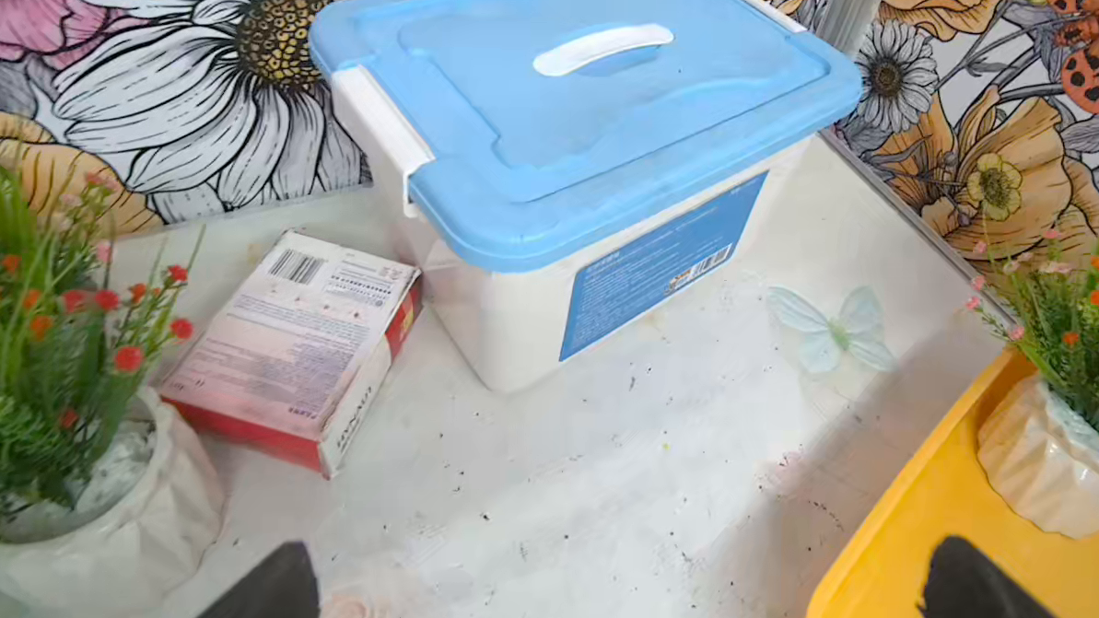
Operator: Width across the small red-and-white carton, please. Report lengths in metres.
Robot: 0.109
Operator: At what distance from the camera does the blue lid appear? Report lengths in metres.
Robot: 0.396
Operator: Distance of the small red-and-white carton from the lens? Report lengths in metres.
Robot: 0.372
